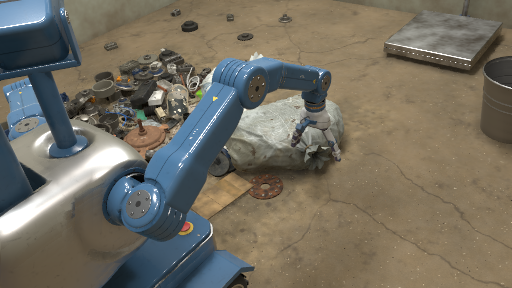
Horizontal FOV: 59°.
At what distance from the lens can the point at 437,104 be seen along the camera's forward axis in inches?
80.22

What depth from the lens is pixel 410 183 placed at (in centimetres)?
164.4

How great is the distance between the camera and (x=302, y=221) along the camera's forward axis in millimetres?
1546

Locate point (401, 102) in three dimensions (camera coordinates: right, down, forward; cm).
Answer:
(66.4, -19.0, 207.8)

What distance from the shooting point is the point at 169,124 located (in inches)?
82.25

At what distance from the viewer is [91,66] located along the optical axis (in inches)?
106.29

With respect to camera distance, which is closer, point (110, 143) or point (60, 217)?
point (60, 217)

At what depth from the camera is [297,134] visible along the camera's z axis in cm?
135.9

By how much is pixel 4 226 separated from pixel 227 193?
0.97m

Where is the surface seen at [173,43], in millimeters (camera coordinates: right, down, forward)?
(-519, -632, 2860)

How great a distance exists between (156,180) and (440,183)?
45.15 inches

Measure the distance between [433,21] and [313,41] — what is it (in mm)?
678

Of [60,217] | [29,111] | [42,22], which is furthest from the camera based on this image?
[29,111]

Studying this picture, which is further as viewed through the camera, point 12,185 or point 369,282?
point 369,282

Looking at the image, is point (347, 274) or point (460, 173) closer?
point (347, 274)

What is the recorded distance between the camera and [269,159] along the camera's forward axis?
1.71 meters

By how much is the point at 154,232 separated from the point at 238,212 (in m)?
0.77

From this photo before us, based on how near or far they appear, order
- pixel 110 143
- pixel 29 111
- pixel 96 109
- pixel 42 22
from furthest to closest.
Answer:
1. pixel 96 109
2. pixel 29 111
3. pixel 110 143
4. pixel 42 22

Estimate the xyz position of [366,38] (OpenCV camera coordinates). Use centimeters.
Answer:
(64.5, -61.6, 265.6)

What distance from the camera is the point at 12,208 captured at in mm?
791

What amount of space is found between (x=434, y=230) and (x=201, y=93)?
1.31 metres

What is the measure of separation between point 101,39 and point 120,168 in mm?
2377

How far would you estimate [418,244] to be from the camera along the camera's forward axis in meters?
1.42
